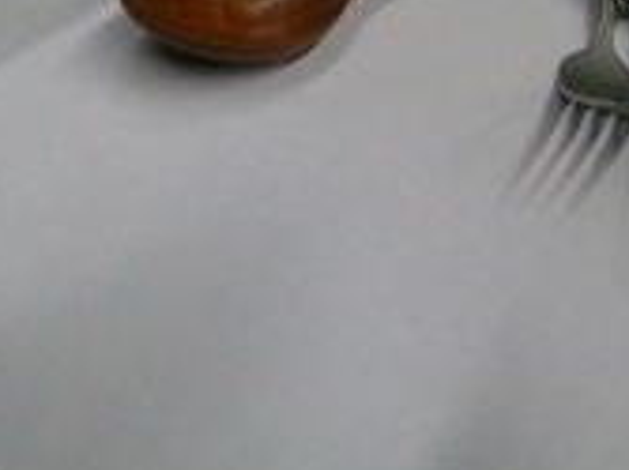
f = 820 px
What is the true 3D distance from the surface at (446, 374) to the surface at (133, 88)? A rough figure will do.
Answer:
Approximately 10 cm.
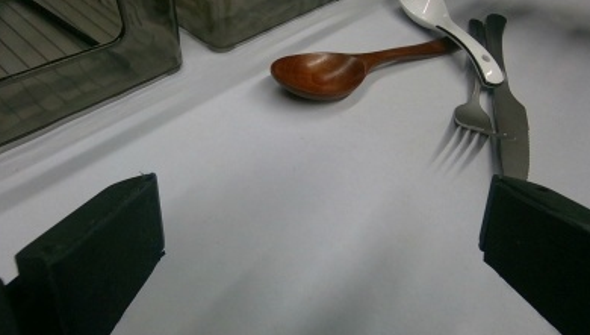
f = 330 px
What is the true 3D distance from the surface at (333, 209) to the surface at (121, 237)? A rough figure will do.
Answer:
Approximately 10 cm.
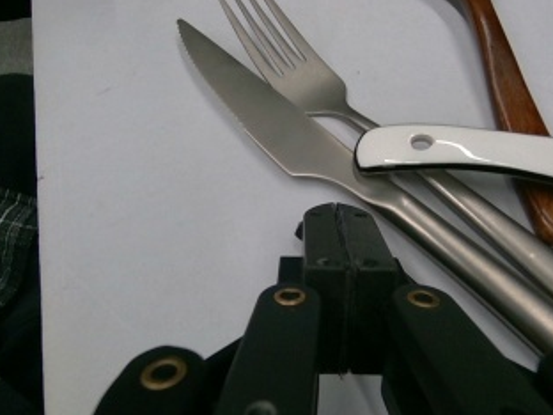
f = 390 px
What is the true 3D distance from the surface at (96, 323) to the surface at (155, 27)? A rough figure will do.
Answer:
Approximately 14 cm.
